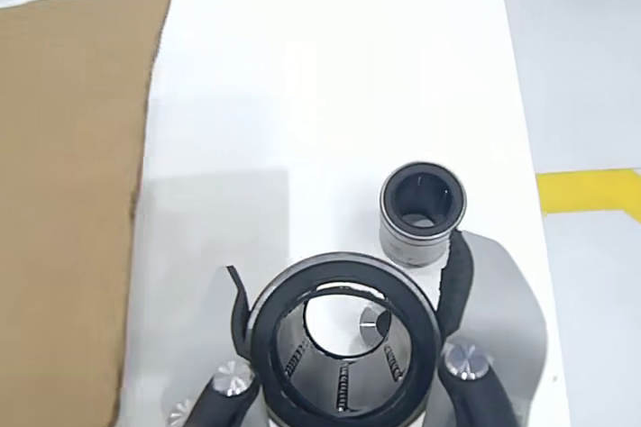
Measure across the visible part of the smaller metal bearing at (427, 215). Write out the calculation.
Real span ~ 4.9 cm
Edge pixels: (380, 215), (462, 215)
Span in pixels = 462 - 380 = 82 px
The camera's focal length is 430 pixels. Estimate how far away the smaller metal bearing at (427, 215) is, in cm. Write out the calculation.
Depth = focal length * real span / span in pixels = 430 * 4.9 / 82 = 25.7 cm
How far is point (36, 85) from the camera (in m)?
0.174
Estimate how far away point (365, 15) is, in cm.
36.8
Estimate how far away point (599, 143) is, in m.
0.976
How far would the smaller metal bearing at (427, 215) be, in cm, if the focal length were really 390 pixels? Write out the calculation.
Depth = focal length * real span / span in pixels = 390 * 4.9 / 82 = 23.3 cm
